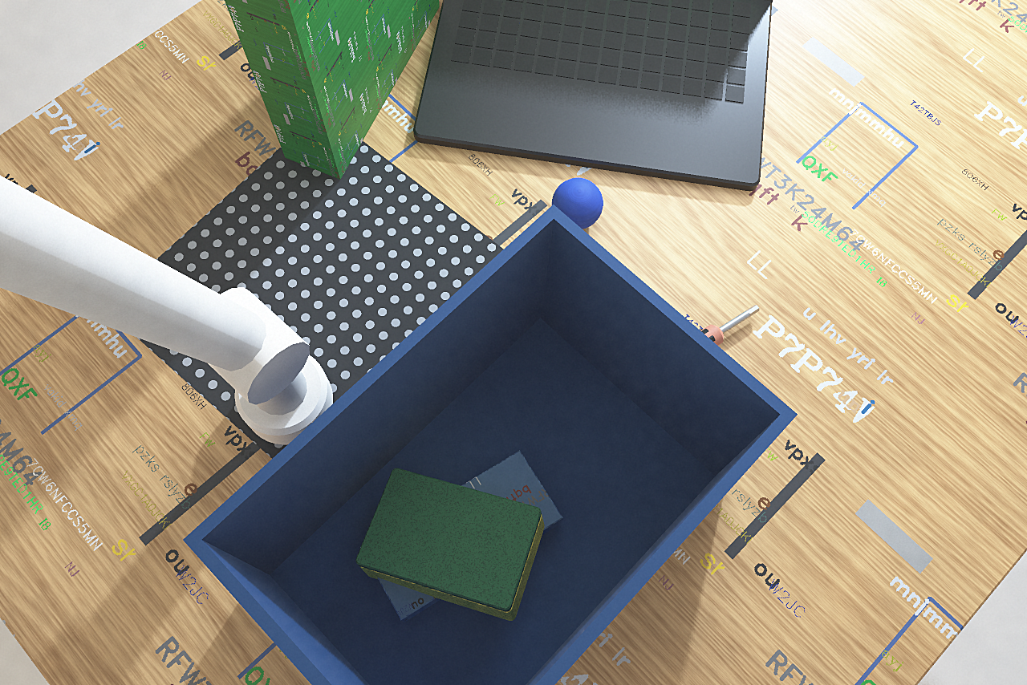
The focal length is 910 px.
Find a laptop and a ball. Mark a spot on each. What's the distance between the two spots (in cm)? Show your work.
Laptop: at (604, 85), depth ≈ 81.2 cm
Ball: at (579, 201), depth ≈ 73.6 cm
Gap in the image plane ≈ 11.9 cm
Depth gap = 81.2 - 73.6 = 7.6 cm
Distance = √(gap in the image plane² + depth gap²) = √(11.9² + 7.6²) = 14.1 cm
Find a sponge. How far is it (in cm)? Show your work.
Location: (452, 543)
Opposite edges: (373, 516), (531, 566)
Size in pixels = √((531 - 373)² + (566 - 516)²) = 166 px
Real size ≈ 11.6 cm
Depth = focal length × real size / size in pixels = 910 × 11.6 / 166 = 63.6 cm
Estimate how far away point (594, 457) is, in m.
0.700
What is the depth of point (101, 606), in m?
0.655
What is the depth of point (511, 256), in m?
0.574
